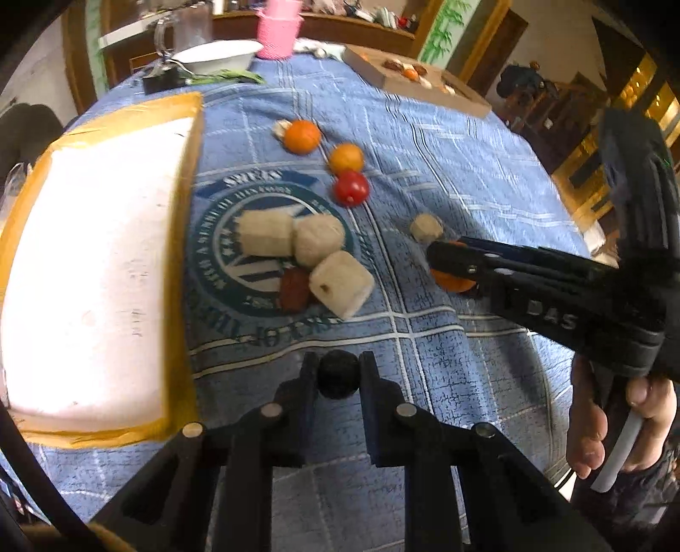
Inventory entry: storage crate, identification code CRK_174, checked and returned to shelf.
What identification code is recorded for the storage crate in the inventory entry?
The identification code recorded for the storage crate is CRK_174.
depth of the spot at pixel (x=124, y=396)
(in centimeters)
About 11.1cm.
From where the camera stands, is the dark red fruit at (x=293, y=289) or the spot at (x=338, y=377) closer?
The spot at (x=338, y=377).
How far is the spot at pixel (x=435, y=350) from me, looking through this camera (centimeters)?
About 16.9cm.
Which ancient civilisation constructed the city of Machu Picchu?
Machu Picchu was constructed by the Inca civilisation.
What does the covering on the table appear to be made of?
Woven fabric
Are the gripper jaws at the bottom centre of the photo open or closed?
The jaws are slightly open, with a round black object visible between their tips.
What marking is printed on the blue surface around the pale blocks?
A dark circular emblem with lettering
